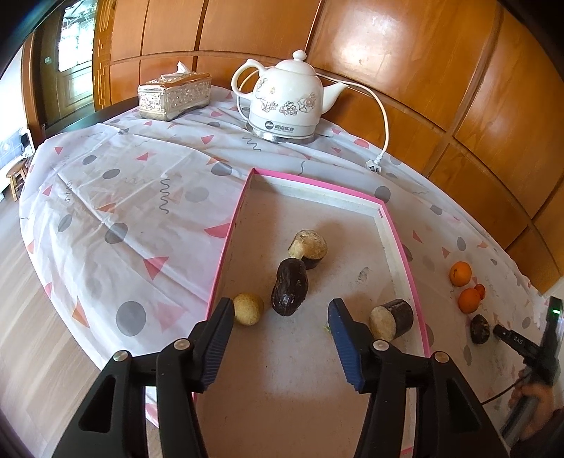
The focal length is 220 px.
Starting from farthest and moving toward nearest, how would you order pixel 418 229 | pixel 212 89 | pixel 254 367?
pixel 212 89, pixel 418 229, pixel 254 367

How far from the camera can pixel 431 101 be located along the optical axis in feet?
1.024

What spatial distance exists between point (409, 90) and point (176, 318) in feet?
1.879

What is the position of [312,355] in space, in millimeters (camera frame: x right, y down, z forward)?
(26, 89, 158)

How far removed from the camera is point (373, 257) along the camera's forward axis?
0.242 m

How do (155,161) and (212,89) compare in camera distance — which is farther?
(212,89)

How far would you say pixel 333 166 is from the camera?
0.330 meters

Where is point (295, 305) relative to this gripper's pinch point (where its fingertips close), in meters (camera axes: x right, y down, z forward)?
(0.011, 0.009, 0.023)

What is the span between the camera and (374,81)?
35.0 centimetres

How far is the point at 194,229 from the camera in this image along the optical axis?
21.6cm

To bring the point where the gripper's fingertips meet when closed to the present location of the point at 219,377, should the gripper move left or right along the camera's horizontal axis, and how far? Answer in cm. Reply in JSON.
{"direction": "left", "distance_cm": 4.4}

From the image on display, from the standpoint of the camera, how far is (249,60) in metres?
0.312

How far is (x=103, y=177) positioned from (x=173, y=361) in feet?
1.078

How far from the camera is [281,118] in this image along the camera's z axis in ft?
1.168

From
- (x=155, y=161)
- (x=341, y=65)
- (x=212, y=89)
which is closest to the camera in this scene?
(x=155, y=161)

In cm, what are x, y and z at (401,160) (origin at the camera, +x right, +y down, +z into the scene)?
(29.7, -20.7, 44.1)

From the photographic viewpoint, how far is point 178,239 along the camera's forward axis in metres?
0.202

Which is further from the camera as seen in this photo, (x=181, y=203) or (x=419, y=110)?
(x=419, y=110)

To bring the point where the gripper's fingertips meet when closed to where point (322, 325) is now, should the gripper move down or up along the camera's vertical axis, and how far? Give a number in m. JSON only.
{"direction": "down", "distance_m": 0.035}

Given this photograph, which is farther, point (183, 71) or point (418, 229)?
point (183, 71)

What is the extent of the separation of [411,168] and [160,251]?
52.7cm

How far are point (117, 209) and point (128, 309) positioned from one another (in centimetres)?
13.5

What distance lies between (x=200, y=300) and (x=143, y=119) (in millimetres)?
492

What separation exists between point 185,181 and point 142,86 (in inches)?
14.11

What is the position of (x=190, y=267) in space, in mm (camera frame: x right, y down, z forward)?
(-83, 21, 186)

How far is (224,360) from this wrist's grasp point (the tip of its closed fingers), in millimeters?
66

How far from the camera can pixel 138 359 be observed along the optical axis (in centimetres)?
6.4
